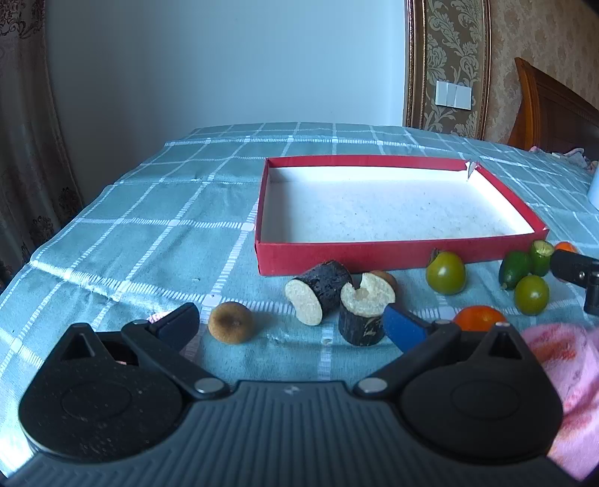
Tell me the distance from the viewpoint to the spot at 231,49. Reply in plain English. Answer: Along the camera's viewing axis, the spot at 231,49 is 0.682 m out.
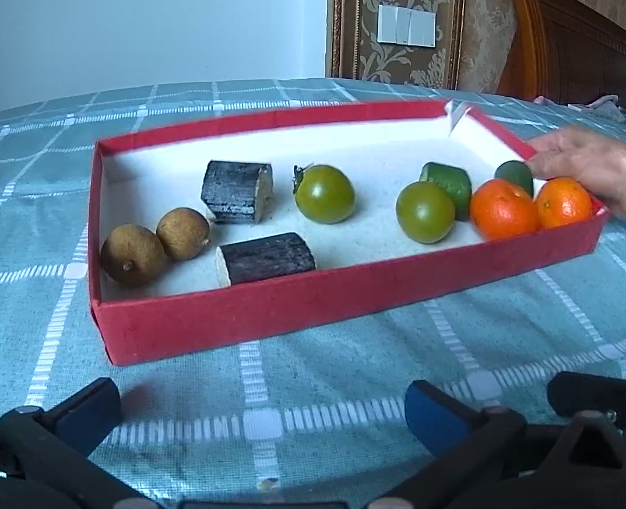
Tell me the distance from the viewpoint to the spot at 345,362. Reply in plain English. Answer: Along the camera's viewing axis, the spot at 345,362 is 0.167 m out.
